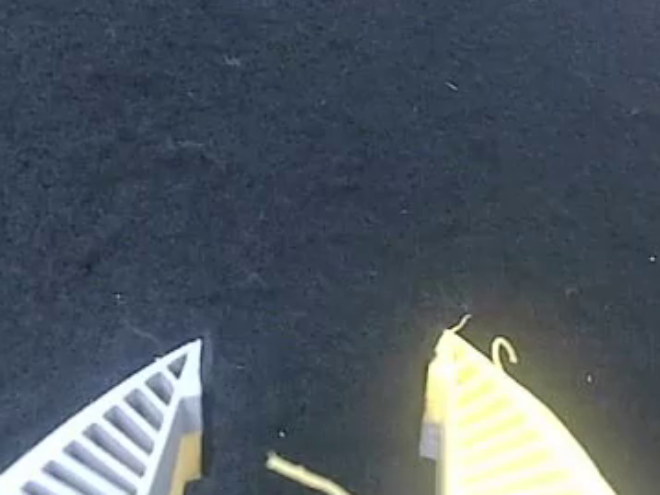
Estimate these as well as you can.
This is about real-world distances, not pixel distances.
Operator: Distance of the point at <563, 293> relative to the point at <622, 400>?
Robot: 1.2 inches
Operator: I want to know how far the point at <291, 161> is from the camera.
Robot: 9.0 inches
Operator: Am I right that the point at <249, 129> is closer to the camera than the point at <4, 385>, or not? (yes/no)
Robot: no
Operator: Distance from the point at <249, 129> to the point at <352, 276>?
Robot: 2.0 inches
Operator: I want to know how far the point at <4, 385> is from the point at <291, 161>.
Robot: 3.7 inches
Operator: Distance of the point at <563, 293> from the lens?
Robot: 9.1 inches
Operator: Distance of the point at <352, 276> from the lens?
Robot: 8.5 inches
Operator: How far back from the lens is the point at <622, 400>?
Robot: 8.6 inches
